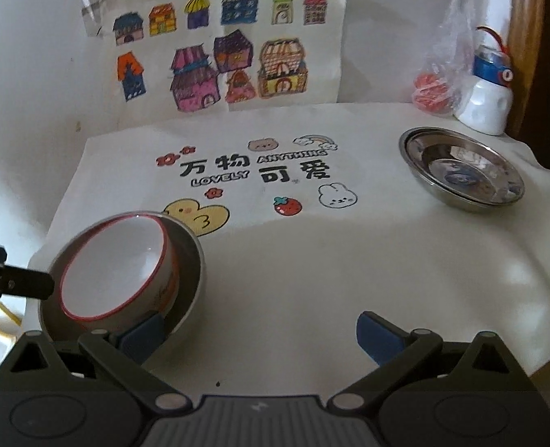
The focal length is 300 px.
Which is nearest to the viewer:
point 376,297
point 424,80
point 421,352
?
point 421,352

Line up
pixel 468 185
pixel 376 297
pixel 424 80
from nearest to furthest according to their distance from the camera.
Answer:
pixel 376 297 < pixel 468 185 < pixel 424 80

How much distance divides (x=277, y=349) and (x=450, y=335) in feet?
0.448

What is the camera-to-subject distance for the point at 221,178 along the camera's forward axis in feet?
1.138

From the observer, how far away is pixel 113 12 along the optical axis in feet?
1.075

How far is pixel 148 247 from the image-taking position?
18.4cm

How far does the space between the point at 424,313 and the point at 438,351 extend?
15.8 cm

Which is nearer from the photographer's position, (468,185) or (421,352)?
(421,352)

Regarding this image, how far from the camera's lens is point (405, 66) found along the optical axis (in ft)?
1.594

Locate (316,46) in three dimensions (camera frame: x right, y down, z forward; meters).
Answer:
(0.073, -0.300, 0.444)

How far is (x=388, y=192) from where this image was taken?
0.321 m

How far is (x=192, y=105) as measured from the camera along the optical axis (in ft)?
1.558

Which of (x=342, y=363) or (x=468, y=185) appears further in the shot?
(x=468, y=185)

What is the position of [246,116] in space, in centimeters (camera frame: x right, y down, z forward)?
(-4.5, -17.6, 47.3)

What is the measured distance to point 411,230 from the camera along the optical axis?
0.278 metres

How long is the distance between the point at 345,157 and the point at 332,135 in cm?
6.3

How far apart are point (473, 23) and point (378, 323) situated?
0.526 metres

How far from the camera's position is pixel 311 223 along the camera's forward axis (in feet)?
0.946

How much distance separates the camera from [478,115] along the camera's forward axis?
1.419 feet

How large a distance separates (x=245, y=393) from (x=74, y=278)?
144 mm

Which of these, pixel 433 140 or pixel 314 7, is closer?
pixel 433 140

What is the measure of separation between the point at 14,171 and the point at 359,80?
711mm

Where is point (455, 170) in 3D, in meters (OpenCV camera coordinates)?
(0.237, -0.071, 0.340)
